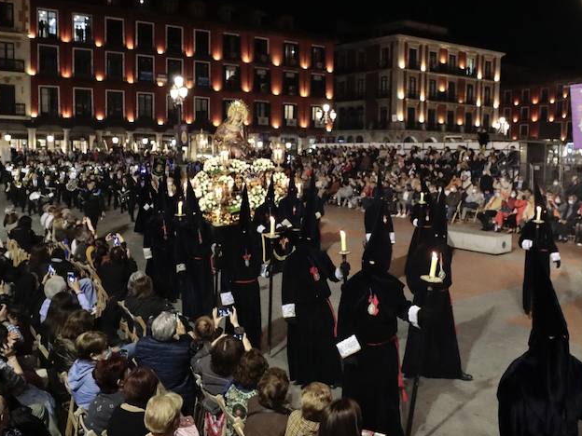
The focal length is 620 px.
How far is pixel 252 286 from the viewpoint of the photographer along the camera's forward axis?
8.22m

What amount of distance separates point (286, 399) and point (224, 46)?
53576mm

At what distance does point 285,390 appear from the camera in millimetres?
4117

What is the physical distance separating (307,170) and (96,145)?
88.5ft

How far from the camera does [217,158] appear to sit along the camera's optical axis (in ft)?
38.3

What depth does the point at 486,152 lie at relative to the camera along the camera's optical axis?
28085mm

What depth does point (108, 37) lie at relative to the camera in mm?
51213

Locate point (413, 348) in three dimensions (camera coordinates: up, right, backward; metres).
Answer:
(-1.37, 1.30, -6.42)

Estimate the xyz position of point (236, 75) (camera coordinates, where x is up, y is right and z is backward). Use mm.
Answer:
(12549, -4617, -55582)

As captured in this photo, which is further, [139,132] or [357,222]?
[139,132]

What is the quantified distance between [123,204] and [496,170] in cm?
1446

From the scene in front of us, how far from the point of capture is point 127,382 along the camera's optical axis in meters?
4.09

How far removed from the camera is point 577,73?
64469 mm

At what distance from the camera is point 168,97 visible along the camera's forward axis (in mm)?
53087

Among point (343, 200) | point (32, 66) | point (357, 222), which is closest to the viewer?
point (357, 222)

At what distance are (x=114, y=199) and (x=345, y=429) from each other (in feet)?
80.0

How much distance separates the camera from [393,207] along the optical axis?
23492 mm

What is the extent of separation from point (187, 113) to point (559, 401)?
170ft

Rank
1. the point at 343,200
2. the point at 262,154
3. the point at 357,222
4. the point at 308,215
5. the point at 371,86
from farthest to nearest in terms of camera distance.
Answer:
the point at 371,86 > the point at 343,200 > the point at 357,222 > the point at 262,154 > the point at 308,215

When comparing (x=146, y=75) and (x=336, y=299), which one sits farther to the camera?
(x=146, y=75)

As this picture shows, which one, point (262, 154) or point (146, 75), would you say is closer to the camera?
point (262, 154)

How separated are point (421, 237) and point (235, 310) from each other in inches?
146

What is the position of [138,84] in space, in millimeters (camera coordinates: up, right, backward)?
(10924, -12223, -52212)
